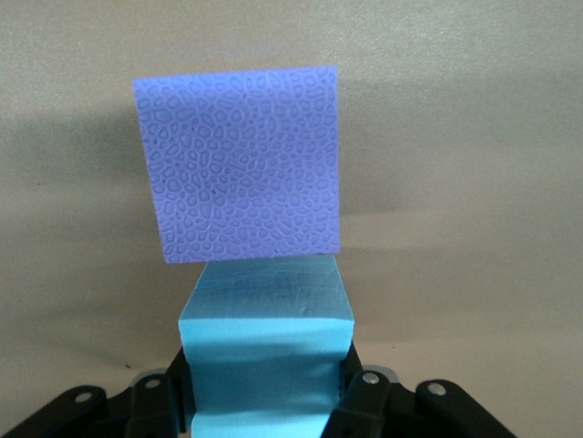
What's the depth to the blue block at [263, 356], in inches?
about 4.8 inches
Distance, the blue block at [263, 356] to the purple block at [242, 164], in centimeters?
about 6.6 centimeters
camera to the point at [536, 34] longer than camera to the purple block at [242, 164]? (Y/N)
Y
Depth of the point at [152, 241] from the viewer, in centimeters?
about 18.5 centimeters
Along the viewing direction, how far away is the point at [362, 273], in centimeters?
about 19.4 centimeters
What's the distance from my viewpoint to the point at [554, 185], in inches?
about 7.1 inches
